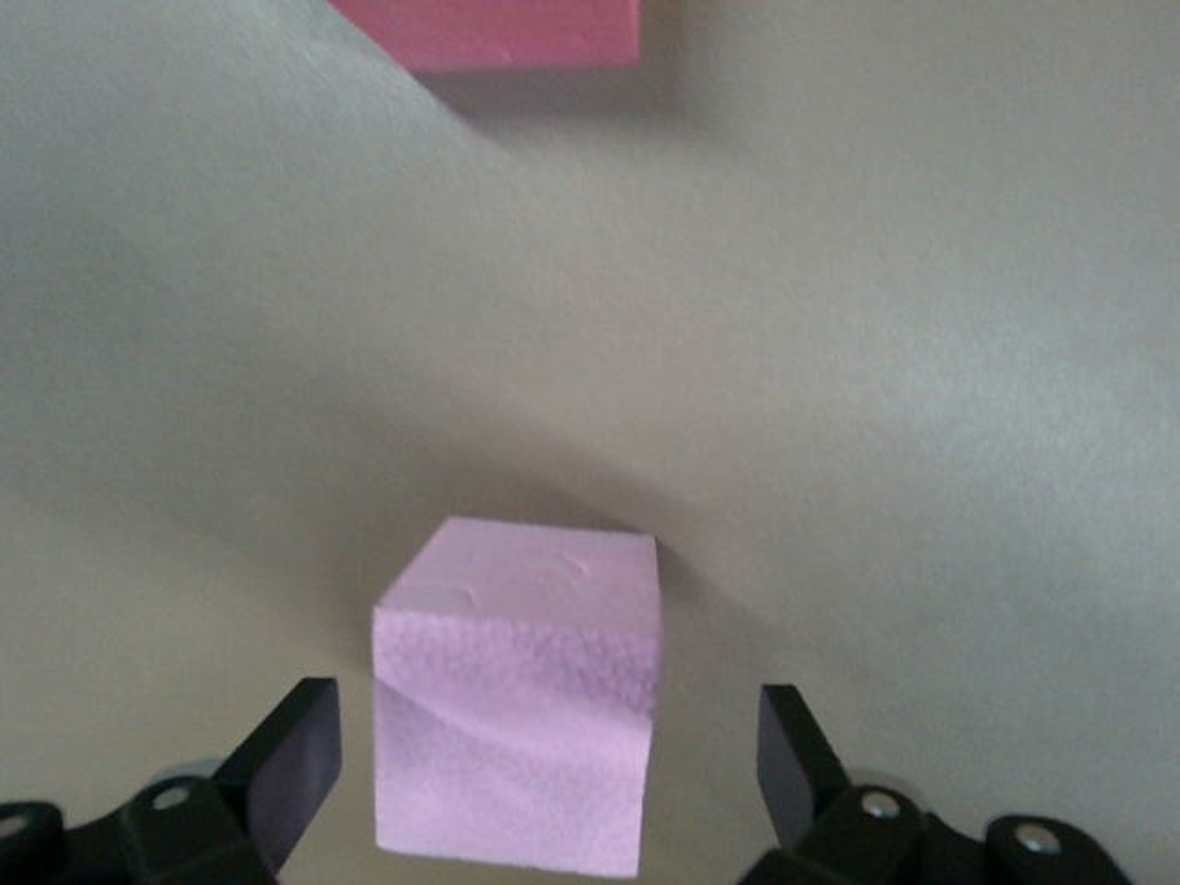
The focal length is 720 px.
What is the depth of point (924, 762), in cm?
21.4
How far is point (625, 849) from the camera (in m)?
0.155
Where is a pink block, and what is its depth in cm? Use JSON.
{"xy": [519, 631], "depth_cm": 14.4}
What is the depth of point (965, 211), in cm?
17.9
